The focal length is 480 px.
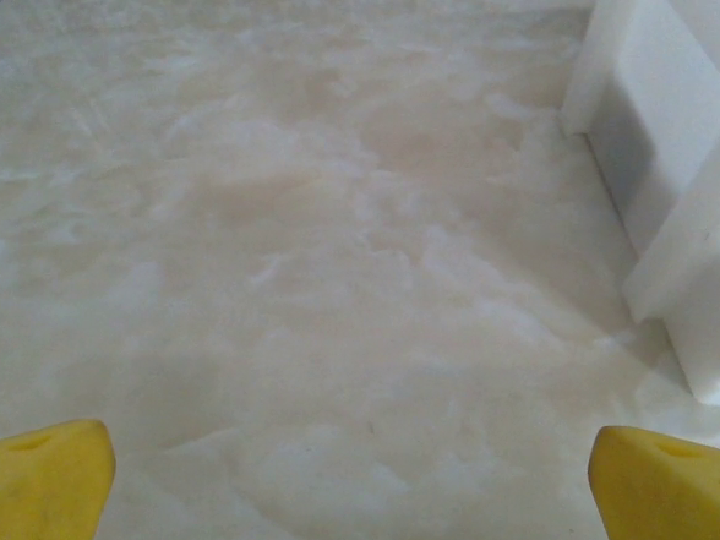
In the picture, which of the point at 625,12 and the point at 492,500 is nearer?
the point at 492,500

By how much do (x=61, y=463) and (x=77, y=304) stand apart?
0.363 ft

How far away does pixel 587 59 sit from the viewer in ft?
0.614

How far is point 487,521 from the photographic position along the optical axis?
0.407 ft

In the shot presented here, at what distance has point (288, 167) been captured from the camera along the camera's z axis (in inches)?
8.26

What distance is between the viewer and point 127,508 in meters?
0.130

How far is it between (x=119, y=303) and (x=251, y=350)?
0.183 ft

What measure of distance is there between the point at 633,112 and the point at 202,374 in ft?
0.556

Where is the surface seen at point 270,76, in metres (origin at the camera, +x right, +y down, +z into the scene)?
(-0.048, -0.102, 0.253)

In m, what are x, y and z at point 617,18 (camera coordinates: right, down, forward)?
(0.089, -0.086, 0.167)

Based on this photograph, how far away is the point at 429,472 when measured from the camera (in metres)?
0.132

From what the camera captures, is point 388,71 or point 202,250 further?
point 388,71

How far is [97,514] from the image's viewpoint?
8.9 cm

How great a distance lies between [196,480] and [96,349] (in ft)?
0.200

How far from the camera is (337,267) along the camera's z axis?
0.577 ft

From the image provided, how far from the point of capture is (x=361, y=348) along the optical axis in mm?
156

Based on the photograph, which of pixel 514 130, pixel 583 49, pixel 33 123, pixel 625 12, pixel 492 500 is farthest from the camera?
pixel 33 123

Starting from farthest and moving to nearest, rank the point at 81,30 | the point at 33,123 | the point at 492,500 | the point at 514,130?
the point at 81,30
the point at 33,123
the point at 514,130
the point at 492,500

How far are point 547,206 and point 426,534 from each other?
0.125m

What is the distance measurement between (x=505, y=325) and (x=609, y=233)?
2.26 inches

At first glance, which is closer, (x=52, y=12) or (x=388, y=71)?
(x=388, y=71)

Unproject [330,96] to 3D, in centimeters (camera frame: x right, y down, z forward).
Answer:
(-1.5, -8.6, 24.0)

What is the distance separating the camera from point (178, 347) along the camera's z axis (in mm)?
160
